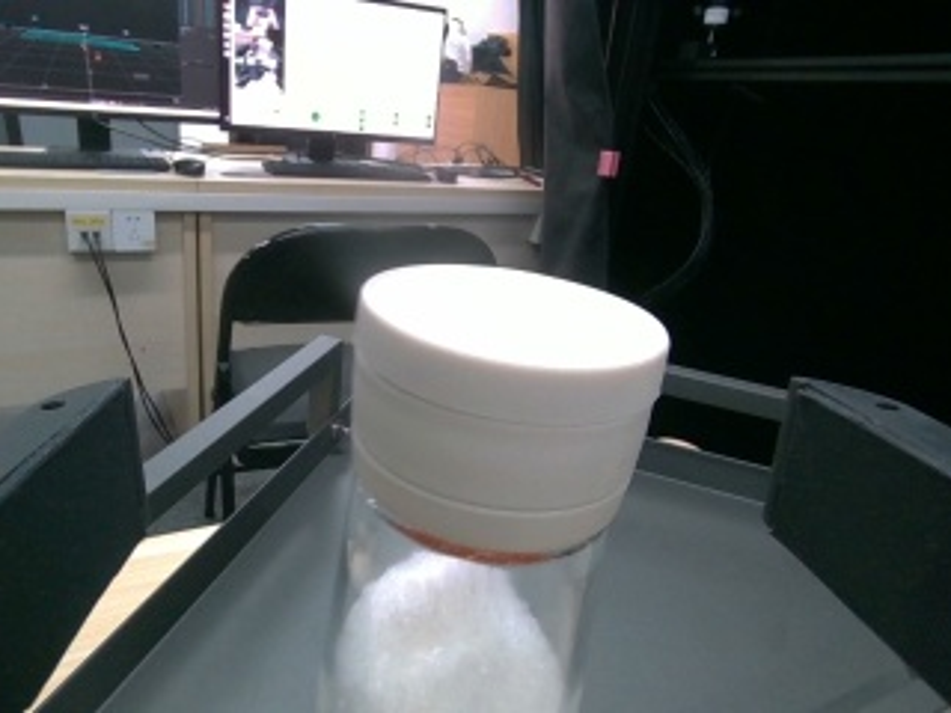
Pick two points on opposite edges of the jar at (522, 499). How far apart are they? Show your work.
Physical size: about 4.9 cm
Opposite edges: (357, 484), (617, 509)
Size in the image = sqrt((617 - 357)^2 + (509 - 484)^2) = 261 px
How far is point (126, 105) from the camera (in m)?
1.53
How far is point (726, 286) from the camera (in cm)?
140.2
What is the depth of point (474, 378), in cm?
10.3
